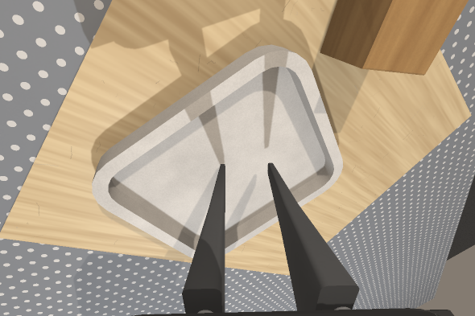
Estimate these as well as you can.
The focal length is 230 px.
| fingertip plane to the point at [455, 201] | 4.2 in. |
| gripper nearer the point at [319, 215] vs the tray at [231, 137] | The tray. |
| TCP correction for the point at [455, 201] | Right by 11.1 in; down by 4.9 in. |
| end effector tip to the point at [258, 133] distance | 0.9 in. |
